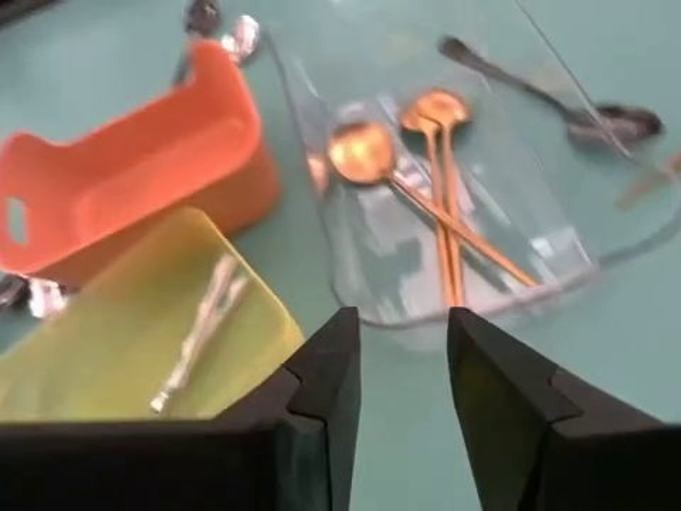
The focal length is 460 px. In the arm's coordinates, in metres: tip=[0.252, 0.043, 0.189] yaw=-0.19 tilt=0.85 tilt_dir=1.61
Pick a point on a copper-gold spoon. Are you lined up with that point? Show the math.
Copper-gold spoon: pixel (361, 144)
Where the gripper would land, going straight down: (458, 423)
Error right in the picture ≈ -0.054 m
Error up in the picture ≈ 0.196 m
Picture right, in the arm's axes = (cos(yaw), sin(yaw)) = (cos(-0.19), sin(-0.19)) = (0.982, -0.189)
Picture up, in the arm's axes = (-sin(yaw), cos(yaw)) = (0.189, 0.982)
Move = error right * picture right + error up * picture up = -0.054 * (0.982, -0.189) + 0.196 * (0.189, 0.982) = (-0.016, 0.203) m
Goal = tip + move = (0.252, 0.043) + (-0.016, 0.203) = (0.236, 0.246) m
Distance to move = sqrt((-0.016)^2 + 0.203^2) = 0.204 m
Lined up (within 0.02 m)? 0.204 >= 0.02, so no
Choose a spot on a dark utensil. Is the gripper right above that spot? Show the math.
Dark utensil: pixel (633, 122)
Where the gripper would land, going straight down: (458, 423)
Error right in the picture ≈ 0.140 m
Error up in the picture ≈ 0.196 m
Picture right, in the arm's axes = (cos(yaw), sin(yaw)) = (cos(-0.19), sin(-0.19)) = (0.982, -0.189)
Picture up, in the arm's axes = (-sin(yaw), cos(yaw)) = (0.189, 0.982)
Move = error right * picture right + error up * picture up = 0.140 * (0.982, -0.189) + 0.196 * (0.189, 0.982) = (0.175, 0.166) m
Goal = tip + move = (0.252, 0.043) + (0.175, 0.166) = (0.427, 0.209) m
Distance to move = sqrt(0.175^2 + 0.166^2) = 0.241 m
Lined up (within 0.02 m)? 0.241 >= 0.02, so no
